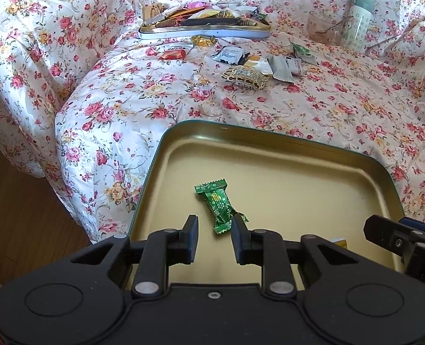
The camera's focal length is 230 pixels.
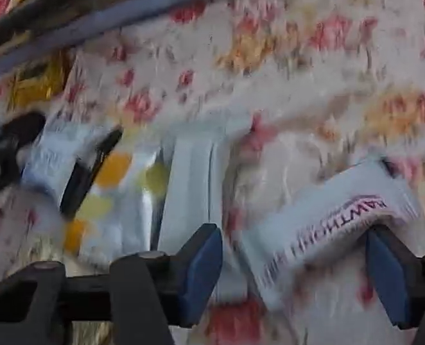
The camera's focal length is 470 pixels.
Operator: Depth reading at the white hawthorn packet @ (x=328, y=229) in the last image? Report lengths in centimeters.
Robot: 16.4
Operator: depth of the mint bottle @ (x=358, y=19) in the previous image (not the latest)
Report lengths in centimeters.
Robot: 41.3
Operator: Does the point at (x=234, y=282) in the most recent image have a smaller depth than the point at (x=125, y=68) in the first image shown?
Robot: Yep.
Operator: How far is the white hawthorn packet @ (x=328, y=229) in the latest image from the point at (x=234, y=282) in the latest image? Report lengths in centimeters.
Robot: 4.0
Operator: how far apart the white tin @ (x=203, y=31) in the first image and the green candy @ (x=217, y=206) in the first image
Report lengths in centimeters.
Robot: 38.9
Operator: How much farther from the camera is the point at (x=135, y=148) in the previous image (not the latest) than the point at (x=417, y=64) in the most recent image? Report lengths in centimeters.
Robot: 8.6
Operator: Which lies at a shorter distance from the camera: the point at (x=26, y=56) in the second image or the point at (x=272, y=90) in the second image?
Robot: point at (x=272, y=90) in the second image
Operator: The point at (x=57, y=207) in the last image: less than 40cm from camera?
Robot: Yep.
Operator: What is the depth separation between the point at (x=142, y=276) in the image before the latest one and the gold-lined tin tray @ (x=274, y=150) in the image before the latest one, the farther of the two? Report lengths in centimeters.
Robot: 21.3
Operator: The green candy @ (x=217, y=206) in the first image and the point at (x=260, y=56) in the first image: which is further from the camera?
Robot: point at (x=260, y=56) in the first image
